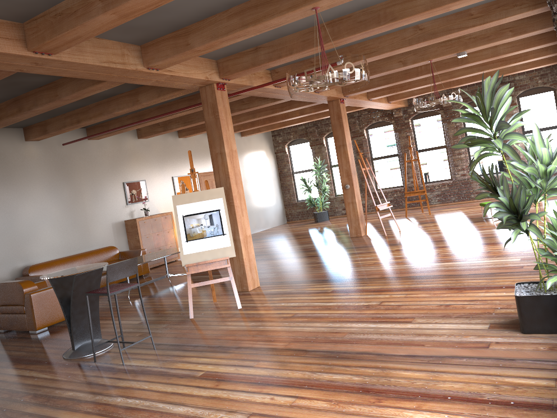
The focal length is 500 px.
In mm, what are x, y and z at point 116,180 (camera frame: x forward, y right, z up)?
(11528, -3772, 668)

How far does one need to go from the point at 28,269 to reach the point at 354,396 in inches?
306

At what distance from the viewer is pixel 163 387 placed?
13.7 ft

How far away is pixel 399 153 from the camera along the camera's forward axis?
50.2ft

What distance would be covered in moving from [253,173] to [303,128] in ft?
7.66

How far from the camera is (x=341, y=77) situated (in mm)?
4419

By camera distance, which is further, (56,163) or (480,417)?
(56,163)

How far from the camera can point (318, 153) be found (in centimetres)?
1669

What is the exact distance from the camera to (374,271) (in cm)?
722

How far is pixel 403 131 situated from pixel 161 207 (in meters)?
7.59

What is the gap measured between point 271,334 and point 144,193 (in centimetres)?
794

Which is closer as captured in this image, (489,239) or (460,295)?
(460,295)

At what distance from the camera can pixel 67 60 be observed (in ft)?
16.3

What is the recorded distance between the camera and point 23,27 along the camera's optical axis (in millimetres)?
4600

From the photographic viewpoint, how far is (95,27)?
4304 millimetres

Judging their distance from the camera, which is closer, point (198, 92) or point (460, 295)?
point (460, 295)

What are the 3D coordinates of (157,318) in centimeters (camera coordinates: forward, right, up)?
(663, -160, -144)

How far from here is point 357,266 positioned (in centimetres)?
785

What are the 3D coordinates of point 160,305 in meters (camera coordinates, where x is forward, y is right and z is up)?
(7.41, -1.74, -1.42)

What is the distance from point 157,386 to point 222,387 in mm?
618

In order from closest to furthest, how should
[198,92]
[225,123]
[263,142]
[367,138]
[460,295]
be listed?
[460,295] → [225,123] → [198,92] → [367,138] → [263,142]

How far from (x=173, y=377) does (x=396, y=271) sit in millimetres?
3698

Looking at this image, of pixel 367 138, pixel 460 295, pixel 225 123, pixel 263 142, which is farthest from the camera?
pixel 263 142
